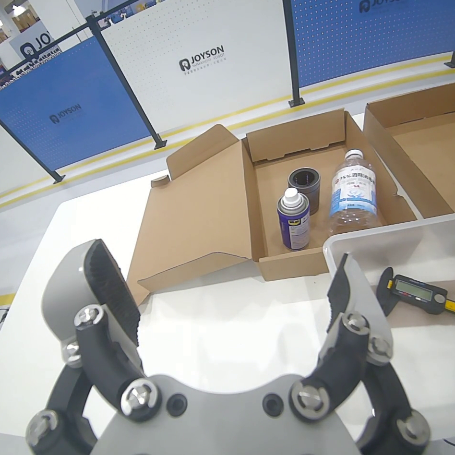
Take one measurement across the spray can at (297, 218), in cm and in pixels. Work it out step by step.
Real size ≈ 4.1 cm
Edge pixels: (279, 218), (309, 218)
Size in the image = 309 - 279 = 30 px
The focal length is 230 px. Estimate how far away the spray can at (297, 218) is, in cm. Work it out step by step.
Depth = focal length × real size / size in the image = 230 × 4.1 / 30 = 31.4 cm
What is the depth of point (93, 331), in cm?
7.9
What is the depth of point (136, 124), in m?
2.437
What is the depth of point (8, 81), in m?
2.065
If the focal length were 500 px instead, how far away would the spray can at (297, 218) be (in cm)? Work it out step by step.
Depth = focal length × real size / size in the image = 500 × 4.1 / 30 = 68.3 cm
